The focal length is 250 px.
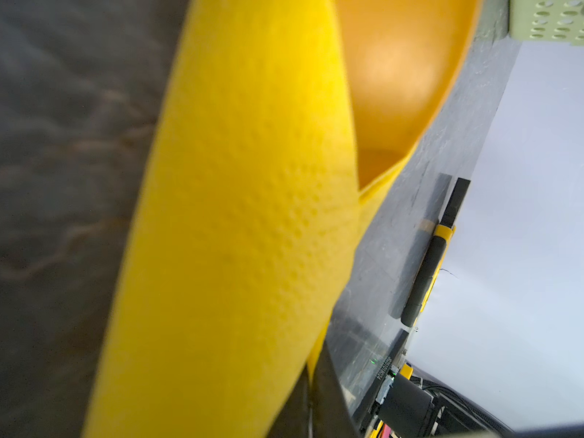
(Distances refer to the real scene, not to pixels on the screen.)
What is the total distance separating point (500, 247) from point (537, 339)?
19.0 centimetres

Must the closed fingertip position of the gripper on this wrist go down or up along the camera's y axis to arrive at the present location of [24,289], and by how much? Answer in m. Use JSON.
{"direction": "up", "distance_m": 0.042}

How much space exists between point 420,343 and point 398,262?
1.867 feet

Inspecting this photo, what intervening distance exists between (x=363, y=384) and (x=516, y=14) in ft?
1.106

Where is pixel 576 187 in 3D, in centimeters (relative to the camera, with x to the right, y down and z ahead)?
(46.1, -4.8, 37.1)

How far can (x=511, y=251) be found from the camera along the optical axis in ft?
1.465

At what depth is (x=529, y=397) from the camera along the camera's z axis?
19.86 inches

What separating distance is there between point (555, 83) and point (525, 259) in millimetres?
282

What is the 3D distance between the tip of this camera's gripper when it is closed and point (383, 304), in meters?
0.127

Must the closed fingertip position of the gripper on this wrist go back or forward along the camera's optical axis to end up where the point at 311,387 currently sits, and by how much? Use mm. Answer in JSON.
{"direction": "back", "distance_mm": 23}

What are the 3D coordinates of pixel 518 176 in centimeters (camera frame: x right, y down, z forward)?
(40.2, -7.0, 41.2)

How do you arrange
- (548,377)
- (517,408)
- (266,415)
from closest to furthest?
(266,415) < (548,377) < (517,408)

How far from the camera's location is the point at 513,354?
49.8 cm

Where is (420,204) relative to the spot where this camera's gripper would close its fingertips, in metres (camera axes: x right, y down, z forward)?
(0.092, -0.060, 0.085)

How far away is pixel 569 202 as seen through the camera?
38.0cm

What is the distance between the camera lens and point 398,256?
0.180 meters

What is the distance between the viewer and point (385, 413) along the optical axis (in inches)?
12.36

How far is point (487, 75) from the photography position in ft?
0.694

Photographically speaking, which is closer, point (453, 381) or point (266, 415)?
point (266, 415)

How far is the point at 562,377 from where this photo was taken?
458 millimetres

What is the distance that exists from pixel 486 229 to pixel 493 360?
29.1 centimetres

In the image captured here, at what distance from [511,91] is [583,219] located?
22.8 centimetres

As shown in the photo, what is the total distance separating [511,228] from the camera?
0.437 metres

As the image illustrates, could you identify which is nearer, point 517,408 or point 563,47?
point 563,47

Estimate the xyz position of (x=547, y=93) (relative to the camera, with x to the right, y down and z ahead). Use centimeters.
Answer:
(40.9, -18.7, 36.7)

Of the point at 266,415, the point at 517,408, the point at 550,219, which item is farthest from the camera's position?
the point at 517,408

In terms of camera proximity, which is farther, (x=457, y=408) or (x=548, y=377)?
(x=548, y=377)
